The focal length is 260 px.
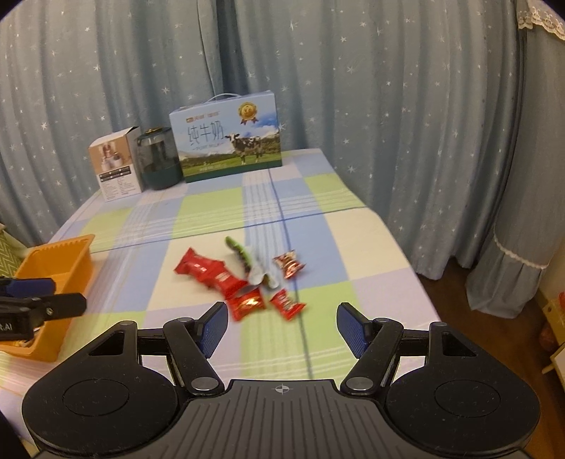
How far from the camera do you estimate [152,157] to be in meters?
0.63

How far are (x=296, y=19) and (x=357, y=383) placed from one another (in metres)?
0.91

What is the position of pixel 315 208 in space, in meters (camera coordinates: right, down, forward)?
(0.065, -0.070, 0.512)

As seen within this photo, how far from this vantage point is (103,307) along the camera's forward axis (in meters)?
0.35

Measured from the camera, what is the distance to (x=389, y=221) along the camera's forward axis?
118.6 centimetres

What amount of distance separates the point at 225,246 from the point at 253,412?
0.41 meters

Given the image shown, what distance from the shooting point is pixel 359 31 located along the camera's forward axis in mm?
619

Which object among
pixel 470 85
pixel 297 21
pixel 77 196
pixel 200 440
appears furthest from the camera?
pixel 77 196

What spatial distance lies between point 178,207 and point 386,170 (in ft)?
2.71

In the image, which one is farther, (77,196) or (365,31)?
(77,196)

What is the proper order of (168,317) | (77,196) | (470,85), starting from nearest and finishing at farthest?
1. (168,317)
2. (470,85)
3. (77,196)

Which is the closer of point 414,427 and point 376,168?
point 414,427

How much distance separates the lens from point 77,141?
737 millimetres

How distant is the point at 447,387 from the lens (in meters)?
0.05

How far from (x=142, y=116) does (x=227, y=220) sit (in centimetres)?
60.3

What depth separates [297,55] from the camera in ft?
2.22

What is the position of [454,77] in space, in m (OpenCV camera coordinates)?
(0.665, -0.641, 0.701)

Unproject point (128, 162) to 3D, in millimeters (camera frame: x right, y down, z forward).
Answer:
(-429, -229, 624)

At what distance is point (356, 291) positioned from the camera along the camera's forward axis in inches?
13.44

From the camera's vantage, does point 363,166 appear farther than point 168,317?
Yes

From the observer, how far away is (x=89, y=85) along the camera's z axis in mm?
618

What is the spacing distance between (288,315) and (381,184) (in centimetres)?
89.6

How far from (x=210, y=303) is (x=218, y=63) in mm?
692
